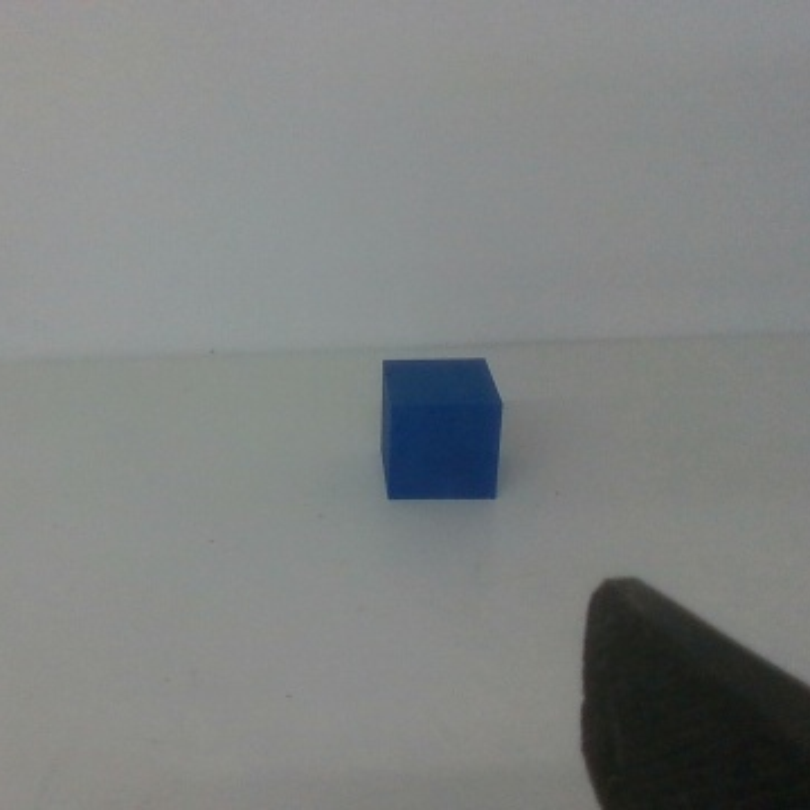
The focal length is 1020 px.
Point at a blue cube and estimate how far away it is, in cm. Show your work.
Position in the image: (442, 412)
Opposite edges: (441, 361), (441, 498)
Span in the image = 498 - 361 = 137 px
Physical span ~ 6.7 cm
Distance from the camera = focal length * physical span / span in the image = 1020 * 6.7 / 137 = 49.9 cm
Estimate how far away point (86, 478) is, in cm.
52.3
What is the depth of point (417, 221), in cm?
60.6
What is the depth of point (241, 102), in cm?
57.8
